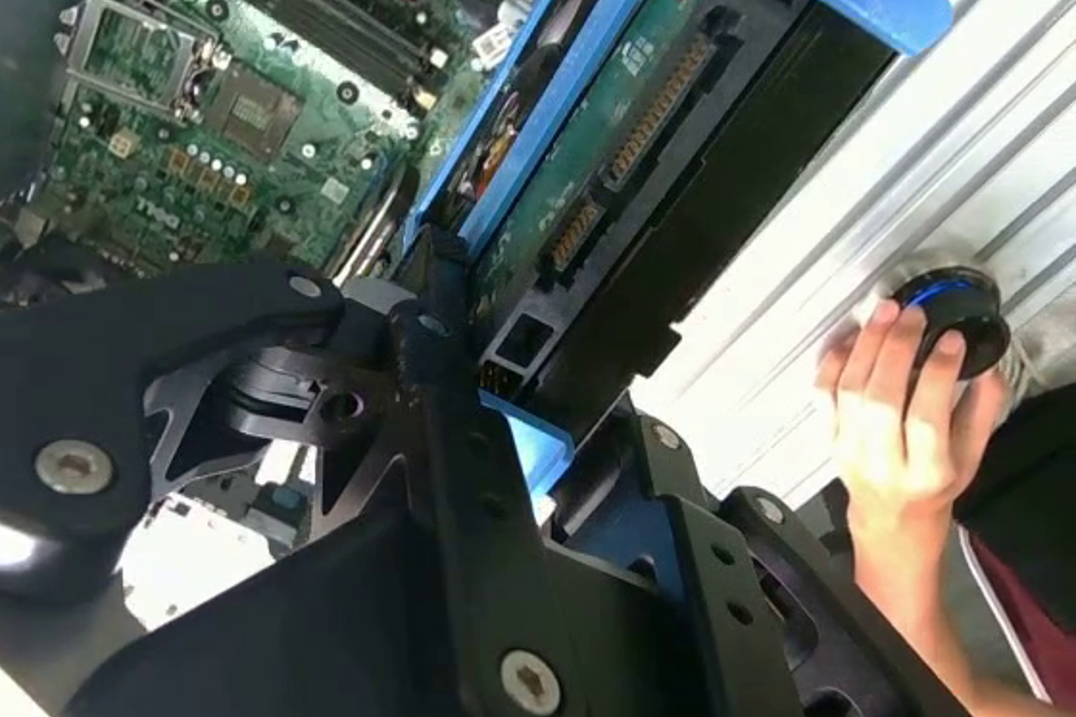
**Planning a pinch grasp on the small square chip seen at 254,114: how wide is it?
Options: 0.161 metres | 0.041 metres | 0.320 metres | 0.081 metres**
0.041 metres

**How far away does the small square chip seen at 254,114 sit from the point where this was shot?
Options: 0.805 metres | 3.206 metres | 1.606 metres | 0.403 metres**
0.403 metres

